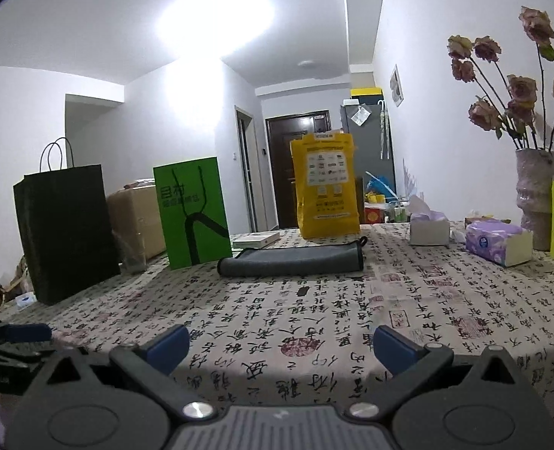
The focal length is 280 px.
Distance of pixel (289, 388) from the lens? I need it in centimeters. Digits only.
24.5
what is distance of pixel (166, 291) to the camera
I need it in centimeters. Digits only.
53.9
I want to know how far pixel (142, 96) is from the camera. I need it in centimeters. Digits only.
328.7
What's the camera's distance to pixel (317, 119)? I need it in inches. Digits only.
196.7
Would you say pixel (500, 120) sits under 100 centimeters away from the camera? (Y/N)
Y.
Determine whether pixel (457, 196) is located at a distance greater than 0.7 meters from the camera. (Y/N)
Y.
